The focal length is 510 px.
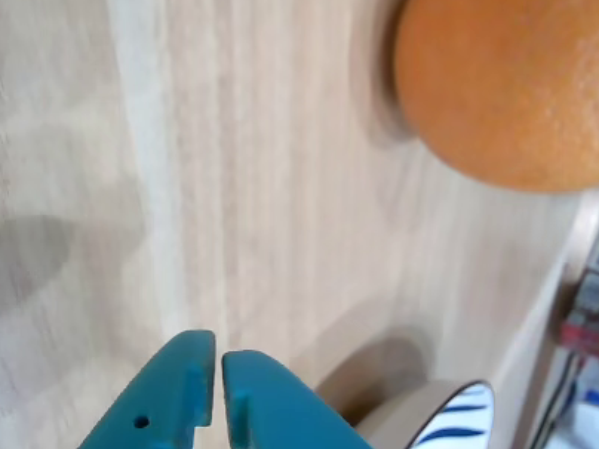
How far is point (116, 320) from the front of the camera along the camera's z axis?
0.417ft

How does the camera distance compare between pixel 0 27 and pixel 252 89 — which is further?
pixel 252 89

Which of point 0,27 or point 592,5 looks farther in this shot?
point 592,5

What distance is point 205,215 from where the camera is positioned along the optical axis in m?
0.142

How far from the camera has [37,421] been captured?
0.116 metres

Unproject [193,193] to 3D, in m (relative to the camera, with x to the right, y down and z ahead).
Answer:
(-0.028, -0.008, 0.136)

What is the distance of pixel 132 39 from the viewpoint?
0.109m

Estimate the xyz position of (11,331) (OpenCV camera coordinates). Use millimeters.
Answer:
(-63, 24, 104)

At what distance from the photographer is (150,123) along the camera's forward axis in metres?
0.118

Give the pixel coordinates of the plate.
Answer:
(454, 443)

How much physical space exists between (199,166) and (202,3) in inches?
1.57

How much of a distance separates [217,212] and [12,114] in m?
0.065

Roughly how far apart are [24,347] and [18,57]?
0.064 meters

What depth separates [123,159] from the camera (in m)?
0.115

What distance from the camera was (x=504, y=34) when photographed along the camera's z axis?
148mm

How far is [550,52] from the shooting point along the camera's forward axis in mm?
143

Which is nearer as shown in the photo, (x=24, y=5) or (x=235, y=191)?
(x=24, y=5)

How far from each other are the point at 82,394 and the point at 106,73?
8.1 centimetres
